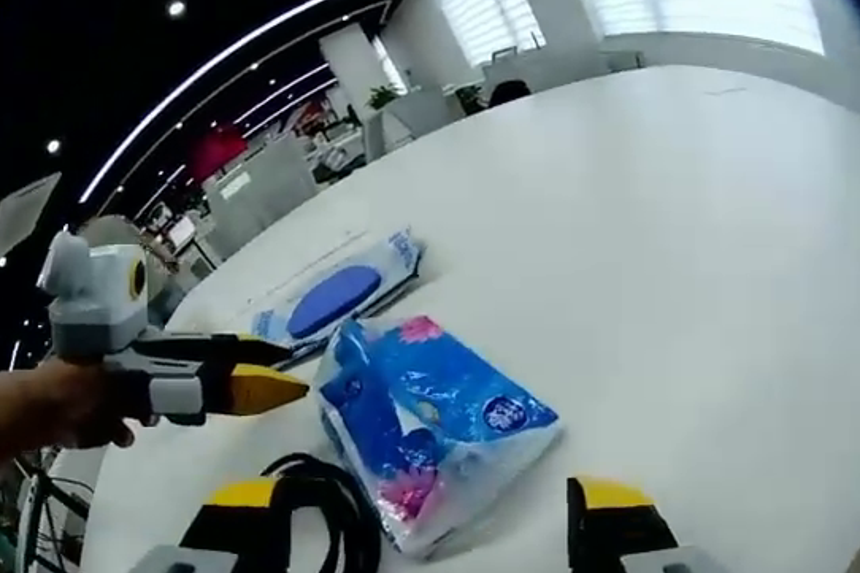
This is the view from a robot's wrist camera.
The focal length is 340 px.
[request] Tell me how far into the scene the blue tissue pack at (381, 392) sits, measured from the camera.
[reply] The blue tissue pack at (381, 392) sits about 0.180 metres away.
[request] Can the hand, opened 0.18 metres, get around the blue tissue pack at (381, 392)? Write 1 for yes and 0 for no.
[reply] 1
